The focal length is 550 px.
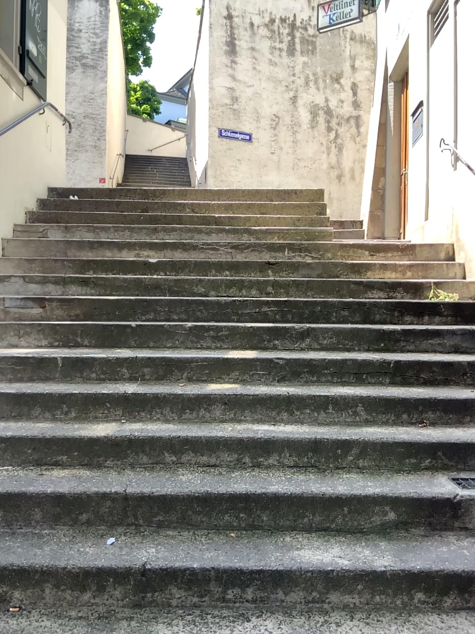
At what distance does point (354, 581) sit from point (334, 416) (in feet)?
2.99

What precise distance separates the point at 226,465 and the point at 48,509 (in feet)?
2.55

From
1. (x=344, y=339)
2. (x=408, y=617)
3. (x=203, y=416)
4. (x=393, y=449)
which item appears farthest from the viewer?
(x=344, y=339)

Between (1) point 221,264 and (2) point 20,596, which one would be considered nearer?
(2) point 20,596

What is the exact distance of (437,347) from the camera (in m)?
3.41

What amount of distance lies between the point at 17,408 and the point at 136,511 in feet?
3.24

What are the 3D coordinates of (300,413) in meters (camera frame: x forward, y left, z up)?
(2.83, -0.33, -0.50)

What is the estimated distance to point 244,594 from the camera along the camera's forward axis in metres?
2.01

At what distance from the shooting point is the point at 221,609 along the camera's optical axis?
195 centimetres

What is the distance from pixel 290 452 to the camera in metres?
2.60

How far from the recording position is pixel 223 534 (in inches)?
86.4

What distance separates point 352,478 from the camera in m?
2.41

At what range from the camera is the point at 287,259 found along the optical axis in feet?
14.9

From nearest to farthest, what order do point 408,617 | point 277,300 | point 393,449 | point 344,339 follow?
point 408,617
point 393,449
point 344,339
point 277,300

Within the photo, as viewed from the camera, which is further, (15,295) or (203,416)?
(15,295)

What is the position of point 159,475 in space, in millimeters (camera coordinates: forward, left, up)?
(2411, 344, -698)

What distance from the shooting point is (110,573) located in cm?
201

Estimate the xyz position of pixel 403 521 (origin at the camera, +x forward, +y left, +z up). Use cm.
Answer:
(228, -69, -85)

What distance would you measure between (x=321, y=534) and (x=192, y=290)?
2341 millimetres

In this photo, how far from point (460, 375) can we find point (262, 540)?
1.64m

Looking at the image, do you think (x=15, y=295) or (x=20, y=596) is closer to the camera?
(x=20, y=596)

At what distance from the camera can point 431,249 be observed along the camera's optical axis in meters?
4.64

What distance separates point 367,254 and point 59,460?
9.95 feet
